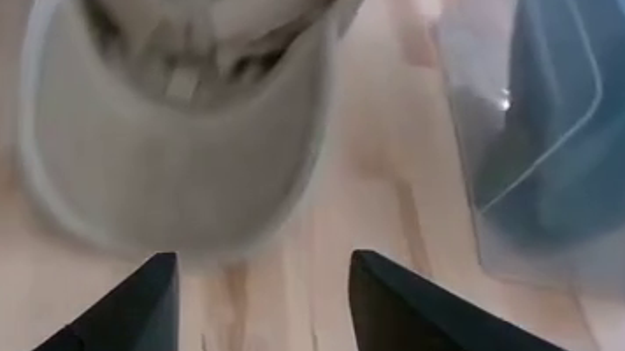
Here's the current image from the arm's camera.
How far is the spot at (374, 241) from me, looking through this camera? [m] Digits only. 0.329
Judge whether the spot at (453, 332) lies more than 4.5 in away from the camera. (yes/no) no
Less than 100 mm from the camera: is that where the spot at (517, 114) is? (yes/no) no
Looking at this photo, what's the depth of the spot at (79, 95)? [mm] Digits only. 273
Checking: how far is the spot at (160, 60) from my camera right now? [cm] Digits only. 32.0
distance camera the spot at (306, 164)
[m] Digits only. 0.269
